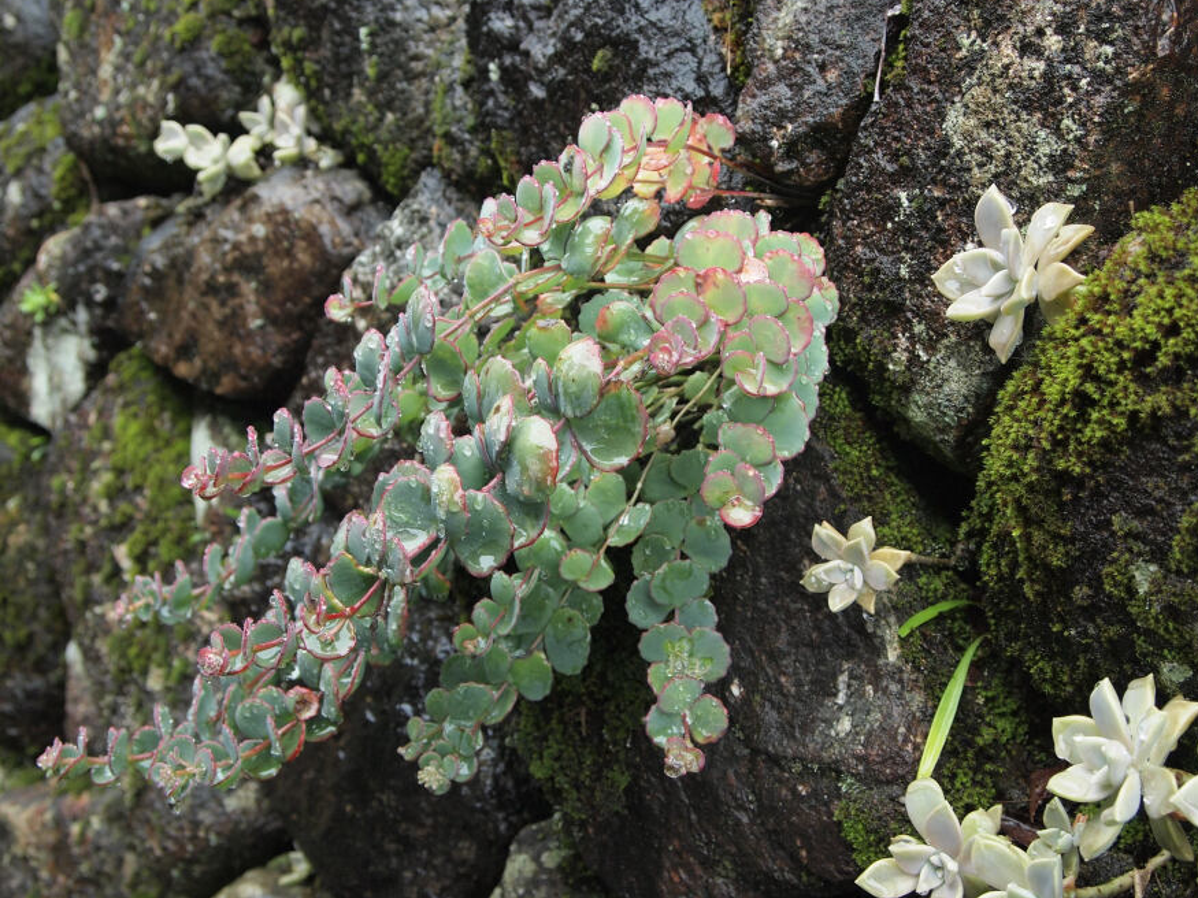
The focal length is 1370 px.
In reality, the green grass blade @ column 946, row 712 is 0.7 cm wide.
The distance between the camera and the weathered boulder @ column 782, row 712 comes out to 55.2 cm.
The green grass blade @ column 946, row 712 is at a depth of 51.9 cm.
